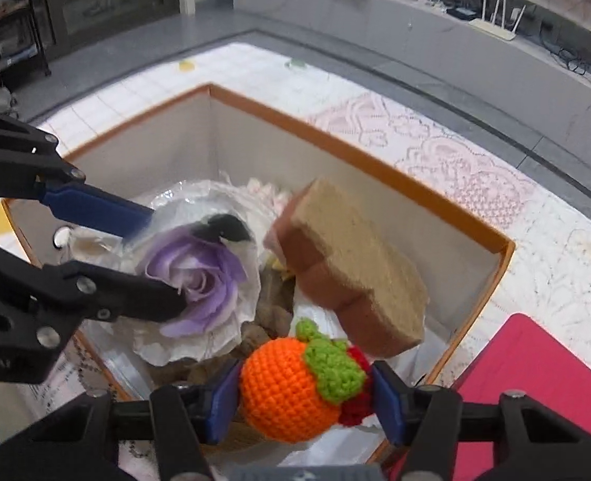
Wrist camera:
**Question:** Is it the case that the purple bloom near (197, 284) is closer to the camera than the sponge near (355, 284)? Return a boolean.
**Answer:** True

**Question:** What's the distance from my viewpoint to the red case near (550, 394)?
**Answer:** I'd say 0.141 m.

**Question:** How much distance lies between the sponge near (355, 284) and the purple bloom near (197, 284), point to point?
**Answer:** They're about 0.083 m apart.

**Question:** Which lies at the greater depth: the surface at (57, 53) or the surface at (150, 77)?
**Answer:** The surface at (57, 53), by depth.

